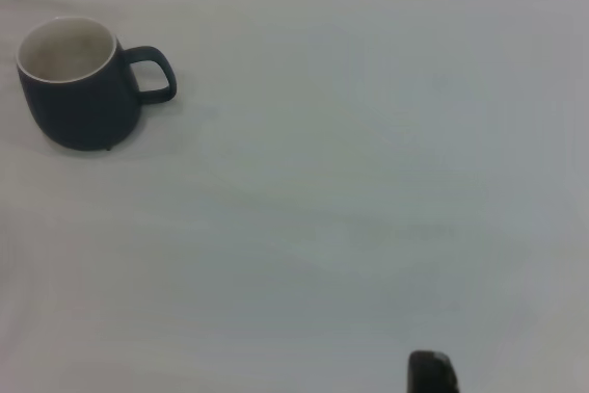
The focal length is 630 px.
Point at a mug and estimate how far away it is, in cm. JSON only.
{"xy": [78, 82], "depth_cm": 49.6}
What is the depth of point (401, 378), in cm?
46.8
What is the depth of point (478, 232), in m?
0.54
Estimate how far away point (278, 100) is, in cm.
60.4
